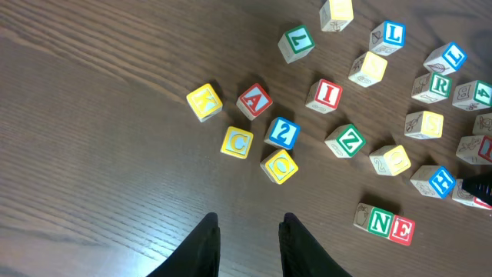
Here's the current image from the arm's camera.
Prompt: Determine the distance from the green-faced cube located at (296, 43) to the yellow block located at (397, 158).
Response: 7.4 inches.

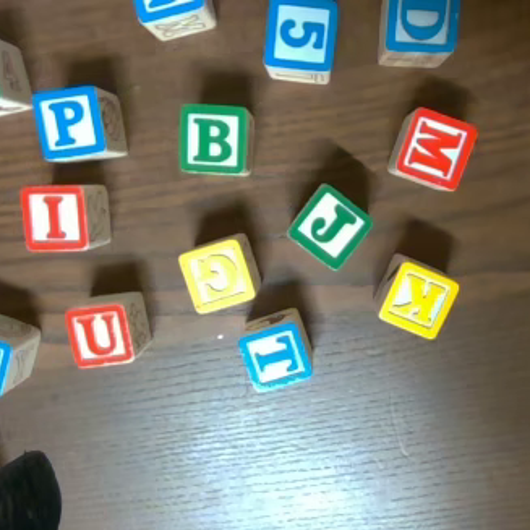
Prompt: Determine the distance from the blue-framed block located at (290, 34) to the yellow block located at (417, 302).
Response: 5.3 inches.

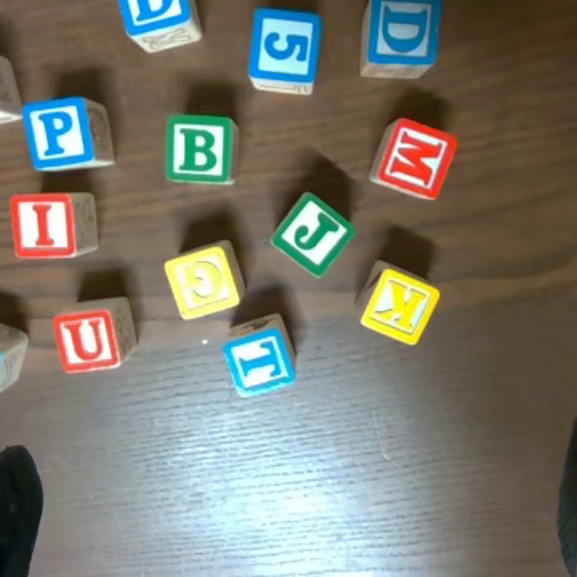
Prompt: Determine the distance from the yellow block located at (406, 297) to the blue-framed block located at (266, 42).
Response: 5.3 inches.

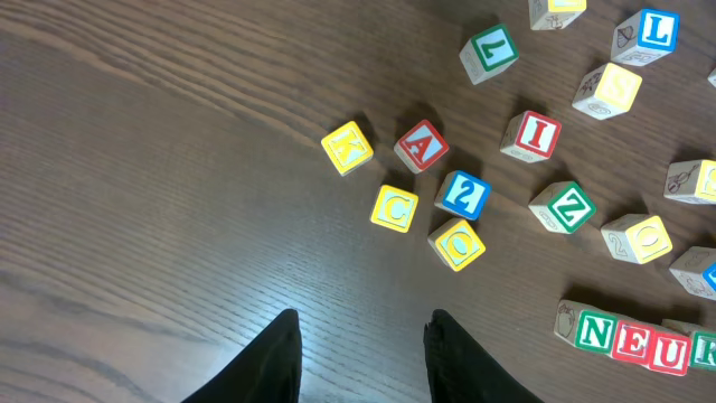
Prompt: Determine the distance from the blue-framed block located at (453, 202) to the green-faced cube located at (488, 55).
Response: 4.5 inches.

